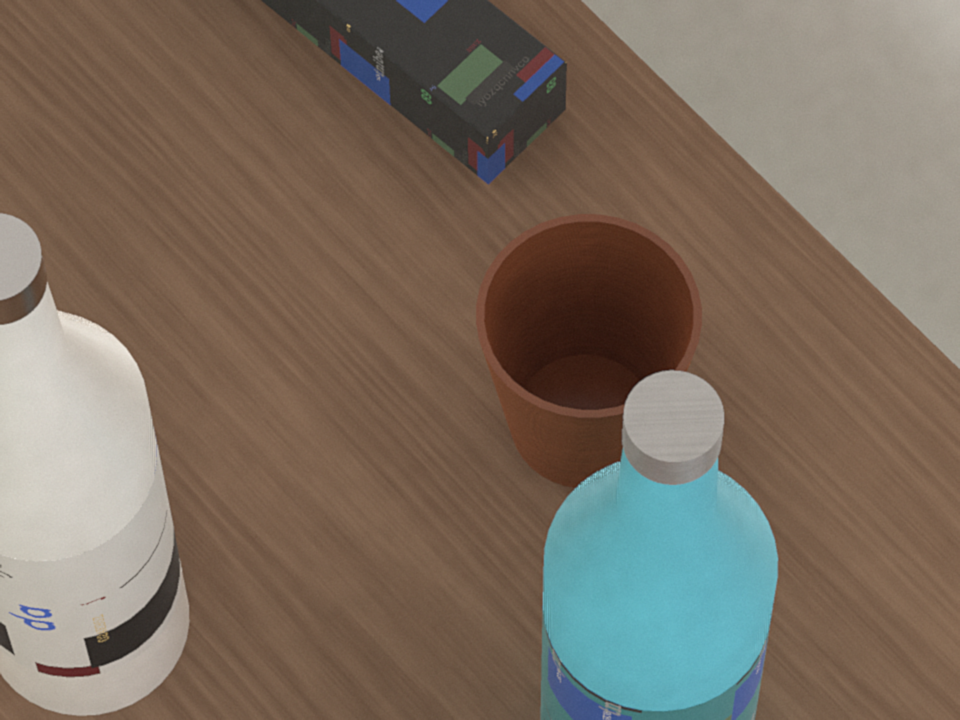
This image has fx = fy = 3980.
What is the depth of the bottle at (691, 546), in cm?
128.1
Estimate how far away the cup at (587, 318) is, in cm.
148.6
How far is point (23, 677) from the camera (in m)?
1.445
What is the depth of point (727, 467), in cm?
150.7
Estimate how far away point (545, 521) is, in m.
1.498
